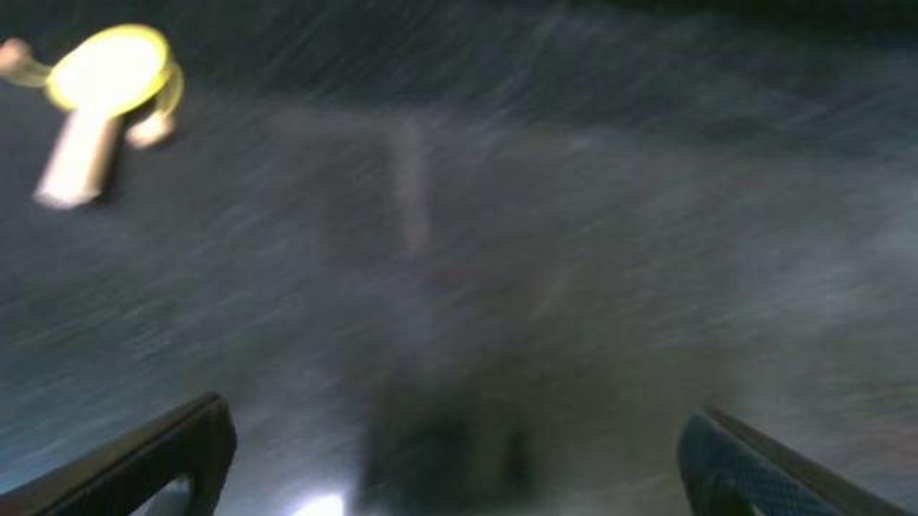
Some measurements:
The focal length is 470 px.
To reach the rattle drum at (99, 93), the hand has to go left.
The rattle drum at (99, 93) lies ahead of the gripper tips, along the gripper axis, by 178 millimeters.
